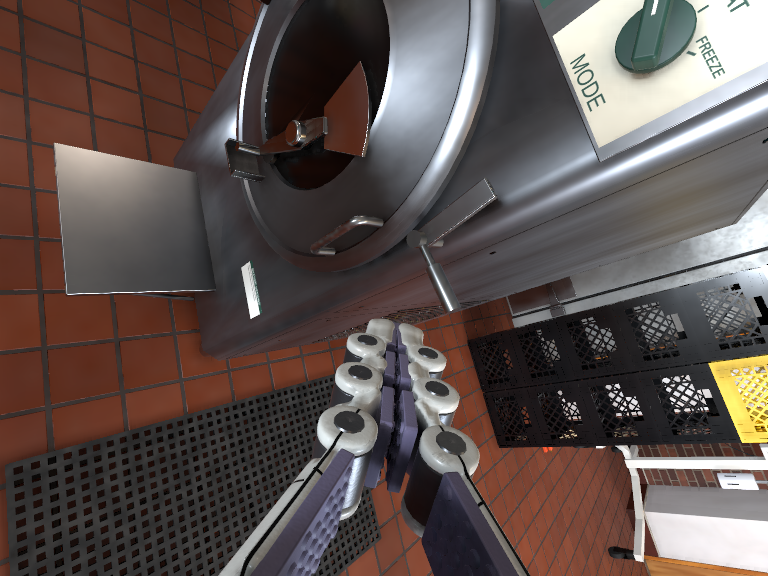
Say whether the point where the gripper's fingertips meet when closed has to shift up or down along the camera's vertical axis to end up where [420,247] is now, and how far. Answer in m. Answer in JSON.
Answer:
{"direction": "up", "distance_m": 0.076}

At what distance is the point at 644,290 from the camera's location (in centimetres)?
219.4

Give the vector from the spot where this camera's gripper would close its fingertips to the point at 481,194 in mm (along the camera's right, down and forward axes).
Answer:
(94, -124, 202)

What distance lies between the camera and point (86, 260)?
677mm

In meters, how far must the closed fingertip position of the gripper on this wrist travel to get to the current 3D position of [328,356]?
1.26

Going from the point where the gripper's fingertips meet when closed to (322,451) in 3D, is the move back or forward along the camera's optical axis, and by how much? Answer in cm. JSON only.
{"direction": "back", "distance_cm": 6.4}

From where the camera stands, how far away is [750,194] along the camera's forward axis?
0.54 metres

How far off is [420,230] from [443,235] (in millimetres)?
30

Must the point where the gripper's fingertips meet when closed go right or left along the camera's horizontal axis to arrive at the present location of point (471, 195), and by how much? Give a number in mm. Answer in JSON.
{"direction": "right", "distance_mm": 86}

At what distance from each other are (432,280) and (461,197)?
0.301ft

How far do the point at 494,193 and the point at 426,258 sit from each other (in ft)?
0.32

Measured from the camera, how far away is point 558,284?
2.51 metres

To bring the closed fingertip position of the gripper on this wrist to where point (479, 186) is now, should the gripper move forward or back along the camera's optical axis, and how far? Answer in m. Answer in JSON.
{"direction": "forward", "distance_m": 0.203}

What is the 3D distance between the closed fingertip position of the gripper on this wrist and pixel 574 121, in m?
0.31

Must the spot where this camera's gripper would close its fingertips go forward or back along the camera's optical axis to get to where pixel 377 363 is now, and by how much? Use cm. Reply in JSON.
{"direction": "back", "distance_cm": 2.8}

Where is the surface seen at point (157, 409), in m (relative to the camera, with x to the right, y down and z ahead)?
(-0.595, 0.319, 0.918)

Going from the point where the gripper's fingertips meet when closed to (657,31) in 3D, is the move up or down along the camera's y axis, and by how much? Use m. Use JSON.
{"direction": "up", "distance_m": 0.223}

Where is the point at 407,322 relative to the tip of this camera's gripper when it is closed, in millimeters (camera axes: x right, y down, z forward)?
(82, 93, 1111)

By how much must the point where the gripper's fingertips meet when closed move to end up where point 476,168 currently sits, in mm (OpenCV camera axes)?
(101, -165, 248)

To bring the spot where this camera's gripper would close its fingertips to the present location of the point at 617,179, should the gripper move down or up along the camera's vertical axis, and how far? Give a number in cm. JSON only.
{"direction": "up", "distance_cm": 13.3}
